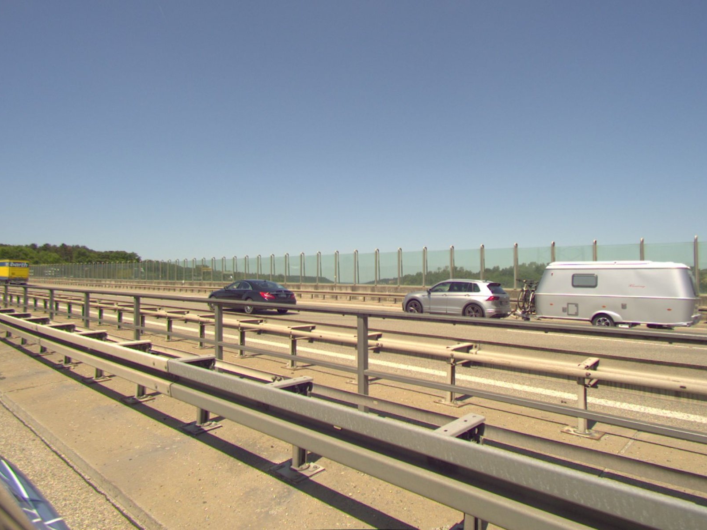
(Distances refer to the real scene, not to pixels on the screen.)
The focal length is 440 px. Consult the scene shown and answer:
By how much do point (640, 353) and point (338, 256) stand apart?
24.8 metres

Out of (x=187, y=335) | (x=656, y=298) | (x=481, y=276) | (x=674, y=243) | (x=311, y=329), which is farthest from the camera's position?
(x=481, y=276)

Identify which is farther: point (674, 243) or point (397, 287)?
point (397, 287)

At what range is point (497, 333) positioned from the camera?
13115 millimetres

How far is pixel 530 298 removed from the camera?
1482 cm

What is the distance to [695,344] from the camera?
1139cm

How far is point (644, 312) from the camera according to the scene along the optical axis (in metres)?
12.5

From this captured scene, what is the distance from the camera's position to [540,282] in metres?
14.9

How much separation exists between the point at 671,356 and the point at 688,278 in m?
4.07

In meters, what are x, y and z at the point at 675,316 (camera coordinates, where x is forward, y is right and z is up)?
(11.98, 8.95, -1.38)

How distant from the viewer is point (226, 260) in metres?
44.1

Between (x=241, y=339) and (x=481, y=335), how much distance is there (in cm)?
669

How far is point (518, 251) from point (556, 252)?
74.6 inches

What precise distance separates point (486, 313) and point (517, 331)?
186cm

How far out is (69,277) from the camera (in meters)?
78.0

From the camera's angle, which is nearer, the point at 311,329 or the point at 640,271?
the point at 311,329

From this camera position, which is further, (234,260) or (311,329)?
(234,260)

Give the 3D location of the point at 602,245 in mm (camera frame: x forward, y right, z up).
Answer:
(20847, 12006, 923)

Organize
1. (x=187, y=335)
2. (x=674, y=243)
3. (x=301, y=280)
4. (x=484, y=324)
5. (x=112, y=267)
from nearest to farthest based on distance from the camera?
(x=187, y=335) → (x=484, y=324) → (x=674, y=243) → (x=301, y=280) → (x=112, y=267)

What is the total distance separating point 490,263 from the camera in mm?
25095

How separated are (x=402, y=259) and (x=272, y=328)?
22.7 meters

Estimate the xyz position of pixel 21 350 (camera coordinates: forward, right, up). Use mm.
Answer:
(7973, -5858, -1463)

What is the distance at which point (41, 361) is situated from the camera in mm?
6990
